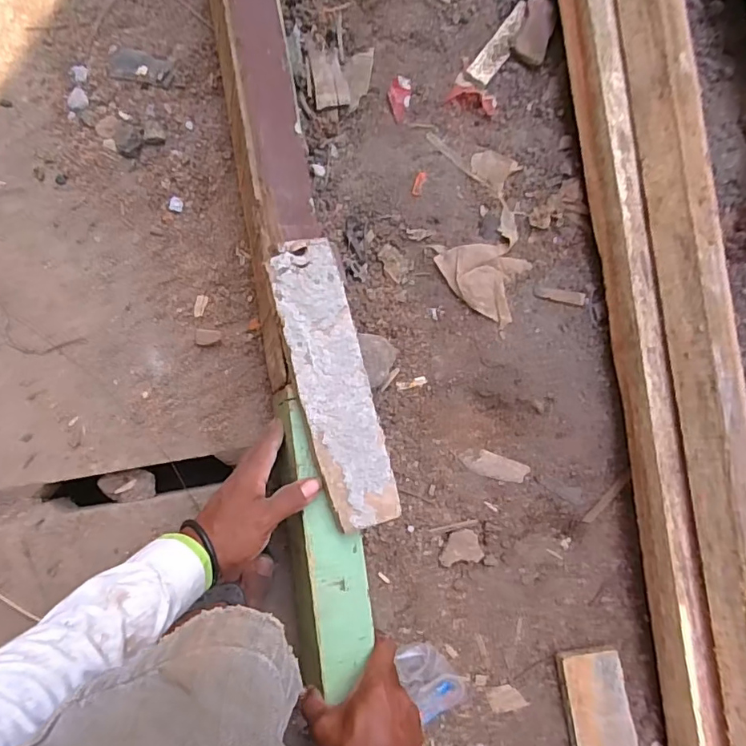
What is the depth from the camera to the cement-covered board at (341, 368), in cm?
46.3
